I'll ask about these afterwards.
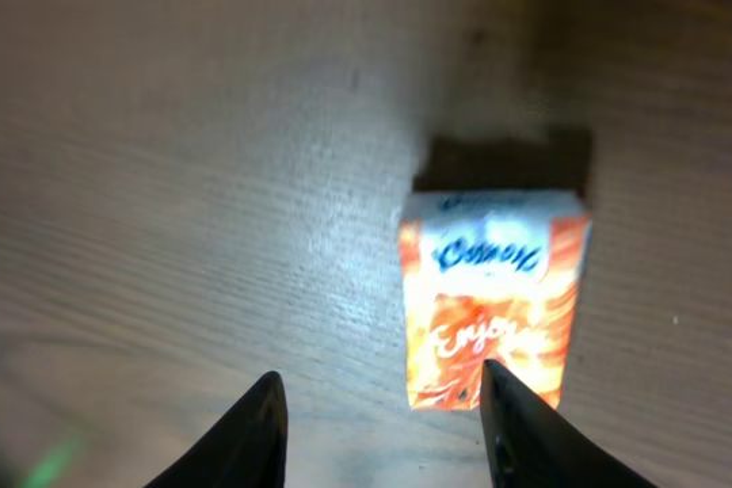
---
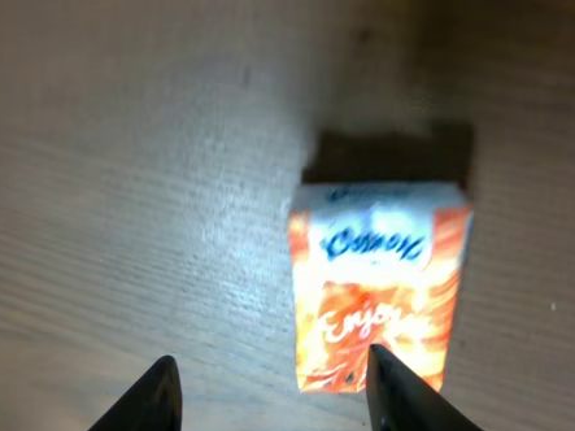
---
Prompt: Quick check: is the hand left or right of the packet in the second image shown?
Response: left

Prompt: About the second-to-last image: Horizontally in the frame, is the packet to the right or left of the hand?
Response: right

